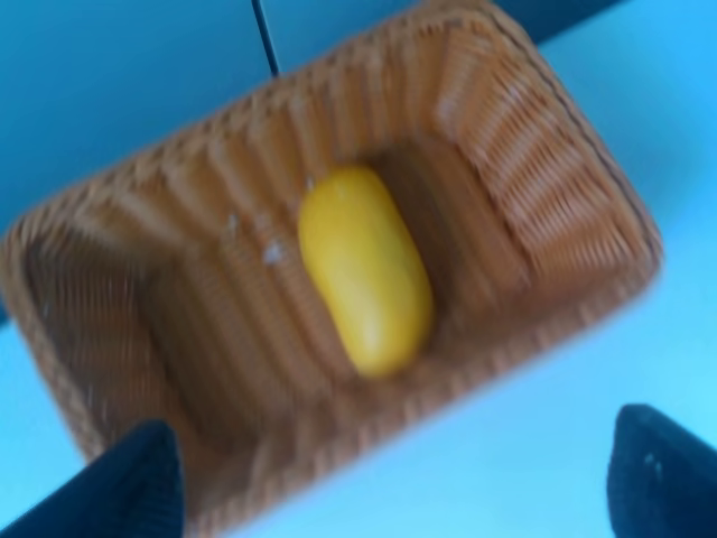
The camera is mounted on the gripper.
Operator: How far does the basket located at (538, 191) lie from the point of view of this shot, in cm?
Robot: About 39.3 centimeters
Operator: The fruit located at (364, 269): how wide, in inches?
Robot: About 2.5 inches
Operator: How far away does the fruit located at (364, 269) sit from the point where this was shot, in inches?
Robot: About 15.1 inches
